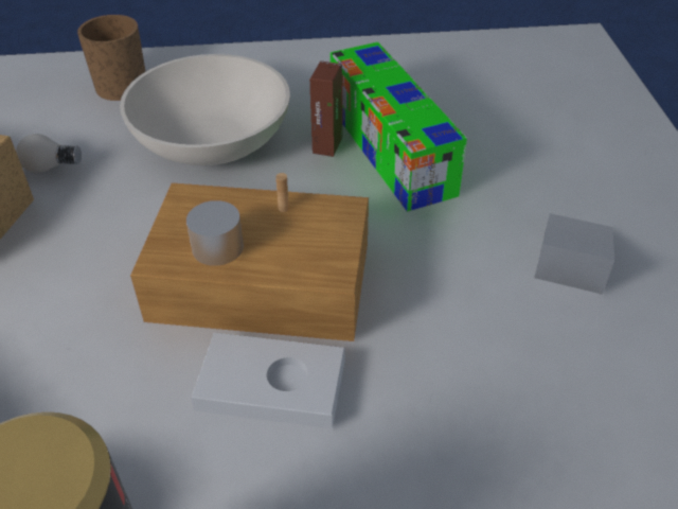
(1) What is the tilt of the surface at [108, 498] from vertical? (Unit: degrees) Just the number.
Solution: 1
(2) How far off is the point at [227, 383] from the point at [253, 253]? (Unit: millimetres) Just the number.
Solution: 77
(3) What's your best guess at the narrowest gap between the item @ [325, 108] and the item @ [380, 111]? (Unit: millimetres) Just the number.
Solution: 7
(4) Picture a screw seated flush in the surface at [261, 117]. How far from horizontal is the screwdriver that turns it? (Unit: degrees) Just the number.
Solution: 53
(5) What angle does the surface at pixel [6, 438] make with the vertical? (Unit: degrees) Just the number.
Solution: 90
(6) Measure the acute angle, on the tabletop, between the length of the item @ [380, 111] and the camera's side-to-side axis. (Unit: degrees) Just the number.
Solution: 67
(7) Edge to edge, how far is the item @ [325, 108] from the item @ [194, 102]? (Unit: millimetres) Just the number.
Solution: 19
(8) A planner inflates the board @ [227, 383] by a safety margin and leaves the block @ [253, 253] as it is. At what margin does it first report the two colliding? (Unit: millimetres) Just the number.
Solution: 12
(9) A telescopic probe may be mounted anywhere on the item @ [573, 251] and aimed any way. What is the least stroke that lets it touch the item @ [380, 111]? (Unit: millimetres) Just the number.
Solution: 63
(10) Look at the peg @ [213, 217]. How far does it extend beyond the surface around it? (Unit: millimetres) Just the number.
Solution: 23
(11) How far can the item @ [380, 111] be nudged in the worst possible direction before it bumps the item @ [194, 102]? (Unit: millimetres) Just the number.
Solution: 39
